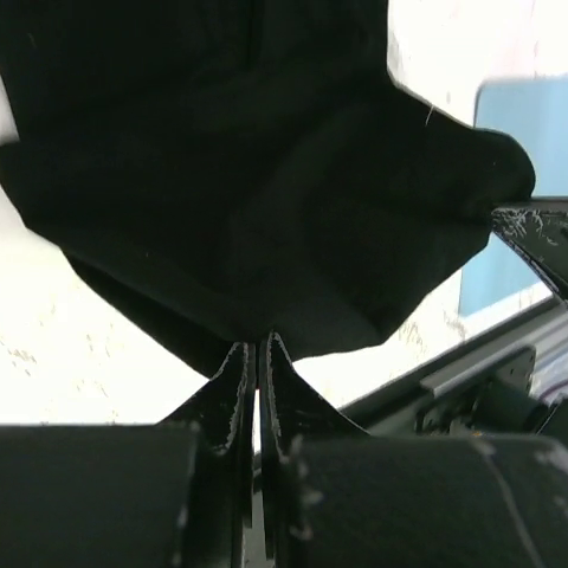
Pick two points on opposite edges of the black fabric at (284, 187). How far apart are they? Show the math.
Real span ≈ 26.1 cm
Endpoints: (4, 187), (531, 187)
Apparent span = 531 - 4 = 527 px
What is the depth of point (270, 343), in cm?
14.2
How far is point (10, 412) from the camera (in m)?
0.254
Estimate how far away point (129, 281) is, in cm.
24.8
